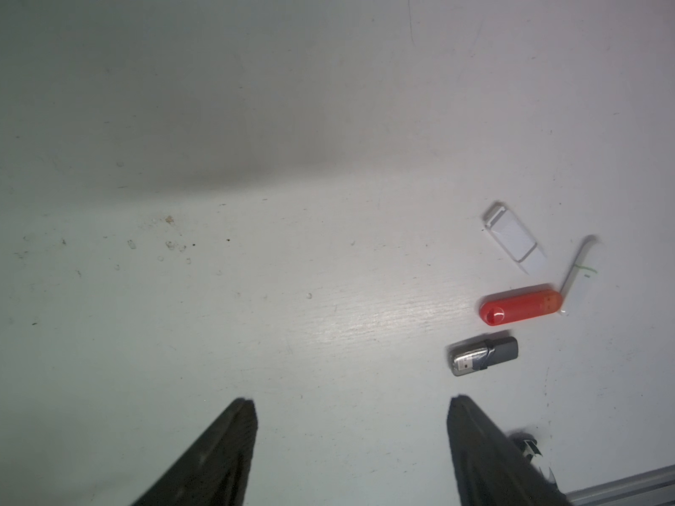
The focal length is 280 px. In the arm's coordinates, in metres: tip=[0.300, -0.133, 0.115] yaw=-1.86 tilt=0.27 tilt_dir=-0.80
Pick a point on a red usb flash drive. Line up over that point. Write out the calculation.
Red usb flash drive: at (519, 305)
Spot straight below the gripper: (335, 290)
Offset right in the image: about 0.137 m
Offset up in the image: about -0.016 m
Image right, in the arm's axes = (cos(yaw), sin(yaw)) = (cos(-1.86), sin(-1.86)) = (-0.285, -0.958)
Image up, in the arm's axes = (-sin(yaw), cos(yaw)) = (0.958, -0.285)
Move = offset right * image right + offset up * image up = 0.137 * (-0.285, -0.958) + (-0.016) * (0.958, -0.285) = (-0.054, -0.127) m
Goal = tip + move = (0.300, -0.133) + (-0.054, -0.127) = (0.246, -0.260) m
Distance to move = sqrt((-0.054)^2 + (-0.127)^2) = 0.138 m
Already lined up (within 0.02 m)? 0.138 >= 0.02, so no
